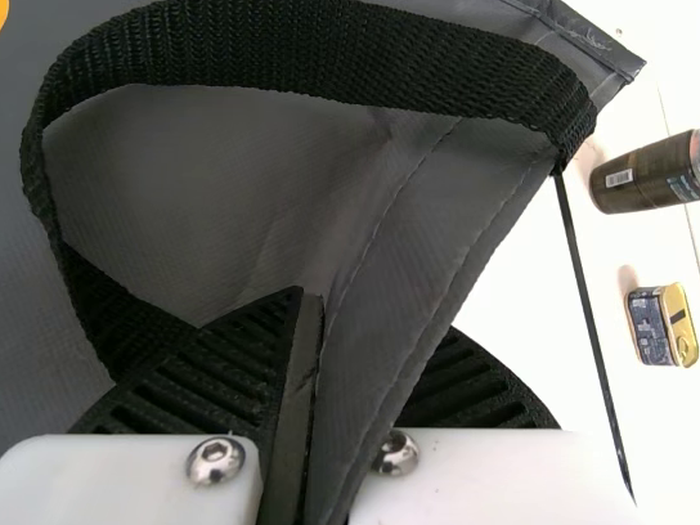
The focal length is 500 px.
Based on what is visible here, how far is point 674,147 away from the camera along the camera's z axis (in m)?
0.512

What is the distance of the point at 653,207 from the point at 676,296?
0.365 ft

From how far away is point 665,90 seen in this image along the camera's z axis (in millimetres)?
723

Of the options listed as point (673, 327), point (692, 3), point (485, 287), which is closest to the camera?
point (485, 287)

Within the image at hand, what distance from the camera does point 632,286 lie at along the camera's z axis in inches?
23.89

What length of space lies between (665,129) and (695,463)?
0.466 meters

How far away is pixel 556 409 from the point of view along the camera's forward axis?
50.2 centimetres

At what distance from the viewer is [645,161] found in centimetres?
53.8

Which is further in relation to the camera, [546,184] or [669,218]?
[669,218]

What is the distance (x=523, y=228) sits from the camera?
1.684 ft

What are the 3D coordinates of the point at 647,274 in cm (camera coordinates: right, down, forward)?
(38.5, 1.6, 63.1)

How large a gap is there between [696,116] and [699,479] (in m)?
0.497

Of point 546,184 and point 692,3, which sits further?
point 692,3

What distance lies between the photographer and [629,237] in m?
0.621

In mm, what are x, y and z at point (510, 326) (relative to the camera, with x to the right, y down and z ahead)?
(155, 62, 482)

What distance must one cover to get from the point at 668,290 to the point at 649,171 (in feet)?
0.473

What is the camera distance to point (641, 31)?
28.32 inches

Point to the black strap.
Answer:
[301, 54]
